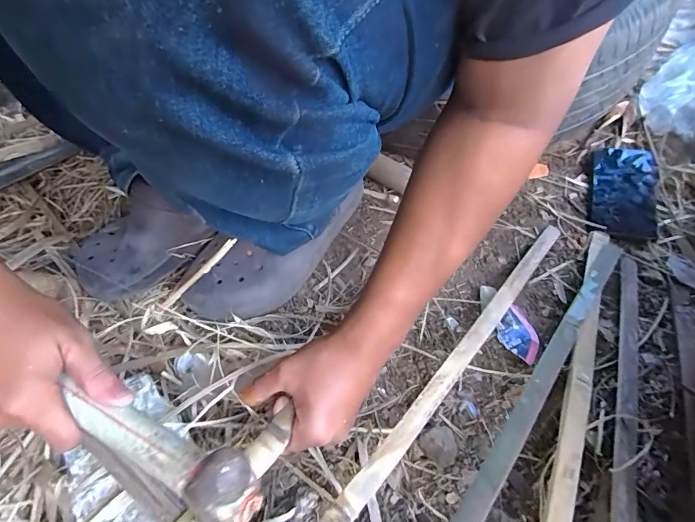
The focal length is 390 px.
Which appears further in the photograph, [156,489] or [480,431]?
[480,431]

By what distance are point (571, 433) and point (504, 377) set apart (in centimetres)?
7.6

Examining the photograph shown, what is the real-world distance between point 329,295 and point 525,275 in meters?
0.231

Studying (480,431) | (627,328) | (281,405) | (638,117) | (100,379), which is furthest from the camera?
(638,117)

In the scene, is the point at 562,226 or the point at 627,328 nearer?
the point at 627,328

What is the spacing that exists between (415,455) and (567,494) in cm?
12.1

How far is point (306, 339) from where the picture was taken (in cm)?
44.6

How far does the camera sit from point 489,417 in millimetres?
377

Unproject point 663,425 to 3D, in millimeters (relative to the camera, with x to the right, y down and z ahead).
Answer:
(296, 154, 368)

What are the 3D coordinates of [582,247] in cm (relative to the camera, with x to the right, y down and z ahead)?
(29.5, -1.6, 49.5)

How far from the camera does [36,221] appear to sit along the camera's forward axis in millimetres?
542

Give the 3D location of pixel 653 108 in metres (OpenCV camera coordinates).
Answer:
(0.503, -0.250, 0.649)

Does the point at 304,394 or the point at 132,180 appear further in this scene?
the point at 132,180

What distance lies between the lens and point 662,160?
593 mm

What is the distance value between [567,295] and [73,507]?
0.505 metres

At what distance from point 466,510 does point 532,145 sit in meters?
0.262

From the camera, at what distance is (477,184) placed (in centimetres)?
25.8

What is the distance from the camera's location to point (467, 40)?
20.1cm

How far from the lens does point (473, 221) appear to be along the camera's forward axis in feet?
0.889

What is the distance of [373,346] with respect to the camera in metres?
0.312

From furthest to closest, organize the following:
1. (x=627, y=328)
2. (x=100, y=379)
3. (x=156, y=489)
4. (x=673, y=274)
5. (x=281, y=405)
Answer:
(x=673, y=274), (x=627, y=328), (x=281, y=405), (x=156, y=489), (x=100, y=379)

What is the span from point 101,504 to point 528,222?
0.544 m

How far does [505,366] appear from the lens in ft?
1.357
